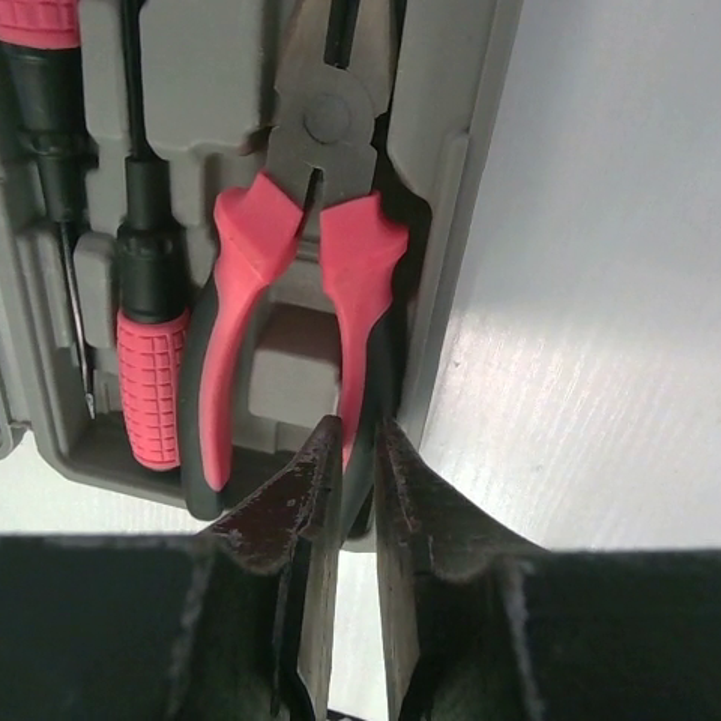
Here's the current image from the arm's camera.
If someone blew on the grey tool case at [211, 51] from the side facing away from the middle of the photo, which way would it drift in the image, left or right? right
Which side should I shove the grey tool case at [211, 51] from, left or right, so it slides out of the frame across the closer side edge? right
